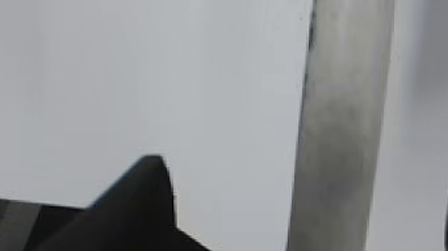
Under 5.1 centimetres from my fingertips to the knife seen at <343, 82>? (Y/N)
Y
